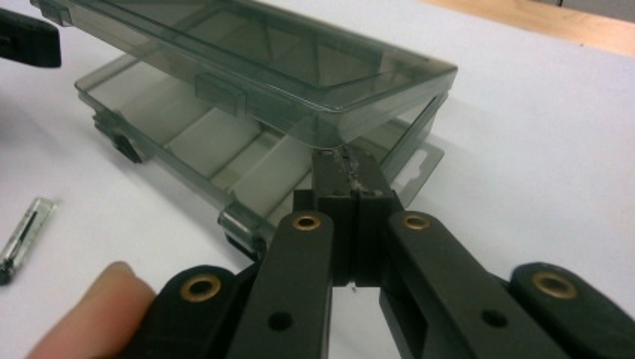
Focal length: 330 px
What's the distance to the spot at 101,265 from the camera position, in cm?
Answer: Estimated at 17.7 centimetres.
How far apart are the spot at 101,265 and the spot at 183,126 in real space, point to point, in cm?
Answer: Close to 10.3 centimetres.
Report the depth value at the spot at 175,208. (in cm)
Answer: Its depth is about 19.6 centimetres.
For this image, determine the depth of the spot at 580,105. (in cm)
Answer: Around 22.7 centimetres.
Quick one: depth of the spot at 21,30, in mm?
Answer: 184 millimetres from the camera.
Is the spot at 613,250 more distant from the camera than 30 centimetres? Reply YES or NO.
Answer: NO
